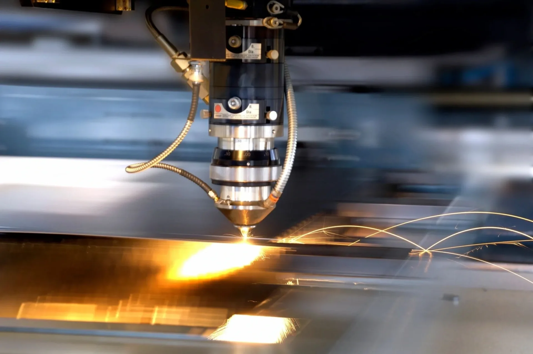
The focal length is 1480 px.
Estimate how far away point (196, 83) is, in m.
1.373
